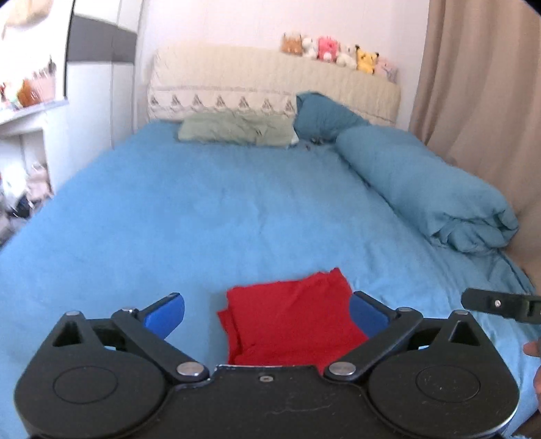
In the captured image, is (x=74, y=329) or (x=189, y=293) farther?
(x=189, y=293)

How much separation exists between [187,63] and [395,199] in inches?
58.46

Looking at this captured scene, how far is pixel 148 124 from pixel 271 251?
132.2 centimetres

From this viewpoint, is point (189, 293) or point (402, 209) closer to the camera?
point (189, 293)

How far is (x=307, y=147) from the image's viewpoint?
1.388m

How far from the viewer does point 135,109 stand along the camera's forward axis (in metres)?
1.562

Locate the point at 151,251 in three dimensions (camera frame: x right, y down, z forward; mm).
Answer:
(-252, 65, 499)

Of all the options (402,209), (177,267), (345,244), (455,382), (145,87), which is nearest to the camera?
(455,382)

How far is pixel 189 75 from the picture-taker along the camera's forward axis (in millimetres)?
1432

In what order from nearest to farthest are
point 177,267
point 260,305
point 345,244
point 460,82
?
point 260,305 < point 177,267 < point 345,244 < point 460,82

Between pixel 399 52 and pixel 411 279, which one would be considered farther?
pixel 399 52

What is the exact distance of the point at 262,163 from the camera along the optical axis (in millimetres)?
1071

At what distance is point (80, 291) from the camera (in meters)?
0.363

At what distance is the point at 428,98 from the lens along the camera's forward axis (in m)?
1.183

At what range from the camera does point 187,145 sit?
3.881ft

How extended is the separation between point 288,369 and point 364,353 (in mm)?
24

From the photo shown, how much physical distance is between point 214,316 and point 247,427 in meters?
0.371

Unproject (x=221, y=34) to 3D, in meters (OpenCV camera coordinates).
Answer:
(-0.325, -1.282, 1.403)

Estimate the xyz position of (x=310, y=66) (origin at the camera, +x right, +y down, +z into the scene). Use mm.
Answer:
(273, -1039, 1493)

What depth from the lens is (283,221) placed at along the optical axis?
679 millimetres

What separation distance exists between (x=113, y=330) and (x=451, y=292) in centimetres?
67.6

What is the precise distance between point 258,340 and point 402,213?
26.14 inches

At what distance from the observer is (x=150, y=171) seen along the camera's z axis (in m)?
0.851
